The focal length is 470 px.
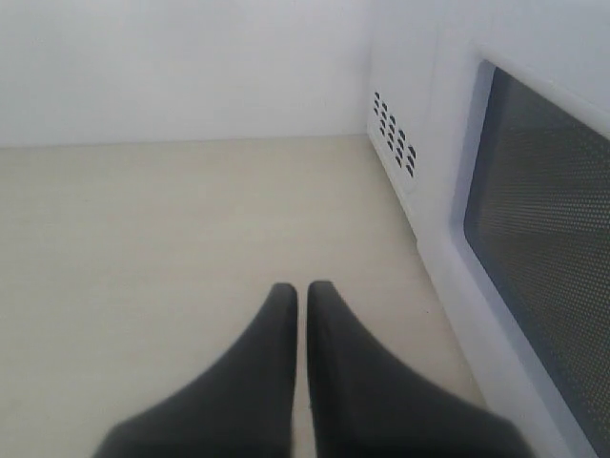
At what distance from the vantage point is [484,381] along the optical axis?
0.305 m

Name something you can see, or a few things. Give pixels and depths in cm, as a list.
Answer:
- side vents (395, 142): 47.8 cm

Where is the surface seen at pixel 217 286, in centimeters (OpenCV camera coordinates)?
(-7.4, 6.8, 40.5)

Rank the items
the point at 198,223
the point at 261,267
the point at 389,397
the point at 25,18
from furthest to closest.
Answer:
1. the point at 25,18
2. the point at 198,223
3. the point at 261,267
4. the point at 389,397

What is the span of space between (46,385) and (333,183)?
13.82 inches

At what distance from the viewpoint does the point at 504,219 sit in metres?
0.285

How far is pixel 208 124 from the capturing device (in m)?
0.641

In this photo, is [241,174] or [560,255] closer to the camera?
[560,255]

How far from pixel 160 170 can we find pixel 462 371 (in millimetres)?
420

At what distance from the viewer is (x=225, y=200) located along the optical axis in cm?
52.6

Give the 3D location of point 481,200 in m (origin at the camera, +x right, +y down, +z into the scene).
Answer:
(0.118, -0.005, 0.311)

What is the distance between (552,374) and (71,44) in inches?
23.28

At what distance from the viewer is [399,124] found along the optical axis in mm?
460

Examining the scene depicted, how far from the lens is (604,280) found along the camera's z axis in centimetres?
20.6

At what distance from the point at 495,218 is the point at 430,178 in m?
0.088

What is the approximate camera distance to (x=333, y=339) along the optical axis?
8.6 cm

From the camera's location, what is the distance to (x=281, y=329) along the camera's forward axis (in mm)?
90

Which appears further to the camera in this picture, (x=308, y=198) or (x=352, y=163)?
(x=352, y=163)
